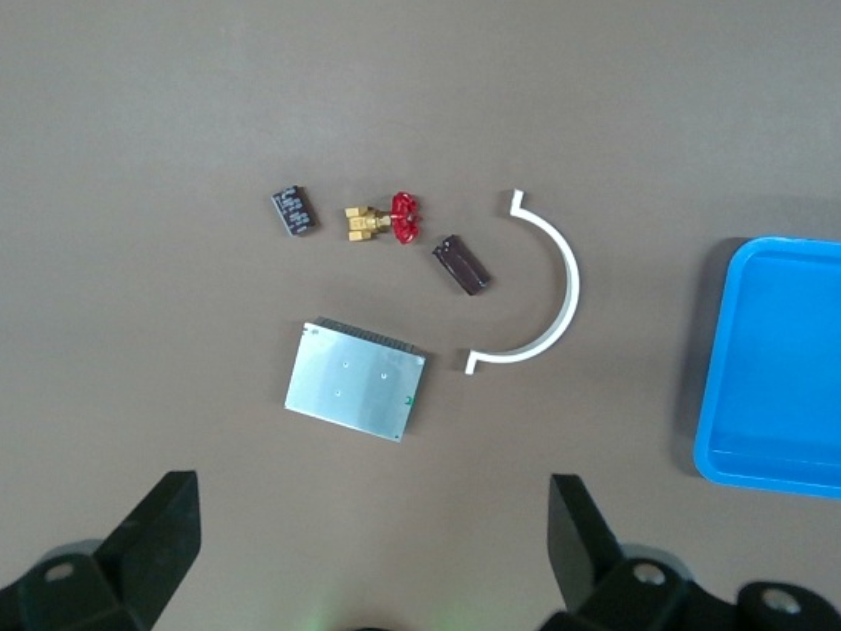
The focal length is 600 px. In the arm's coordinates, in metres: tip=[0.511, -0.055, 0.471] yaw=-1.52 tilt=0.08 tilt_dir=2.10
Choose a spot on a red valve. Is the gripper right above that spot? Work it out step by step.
Red valve: at (403, 213)
Spot straight below the gripper: (434, 283)
Gap right in the picture ≈ -0.027 m
Gap up in the picture ≈ 0.076 m
Picture right, in the arm's axes = (cos(yaw), sin(yaw)) = (cos(-1.52), sin(-1.52)) = (0.051, -0.999)
Picture up, in the arm's axes = (-sin(yaw), cos(yaw)) = (0.999, 0.051)
Move = gap right * picture right + gap up * picture up = -0.027 * (0.051, -0.999) + 0.076 * (0.999, 0.051) = (0.075, 0.031) m
Goal = tip + move = (0.511, -0.055) + (0.075, 0.031) = (0.586, -0.024) m
Distance to move = sqrt(0.075^2 + 0.031^2) = 0.081 m
Lined up (within 0.02 m)? 0.081 >= 0.02, so no
